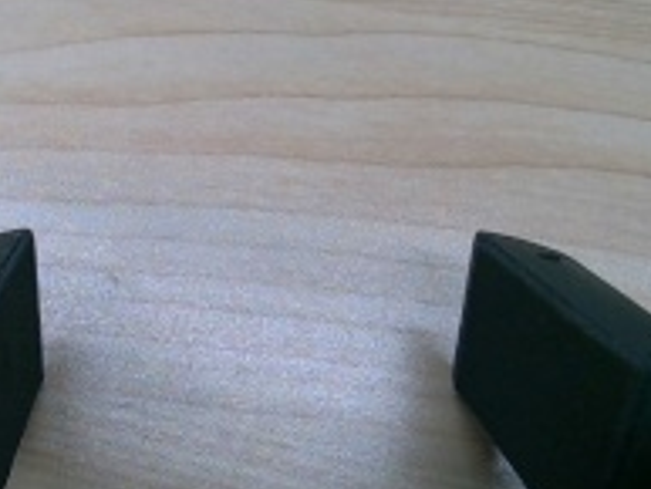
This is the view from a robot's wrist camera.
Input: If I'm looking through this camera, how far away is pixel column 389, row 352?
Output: 114 mm
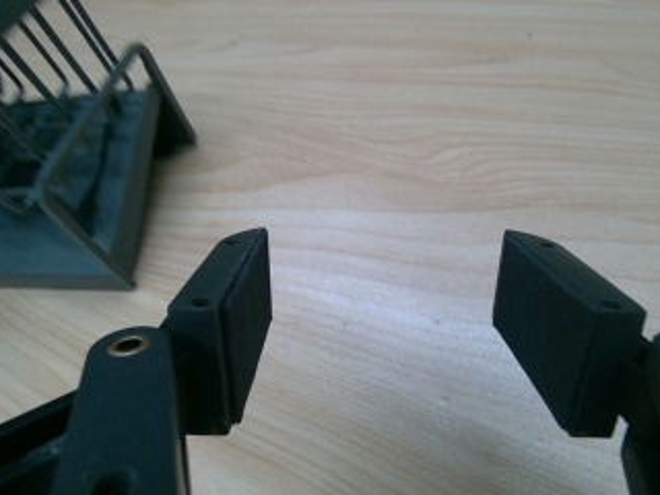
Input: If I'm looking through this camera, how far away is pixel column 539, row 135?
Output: 196 mm
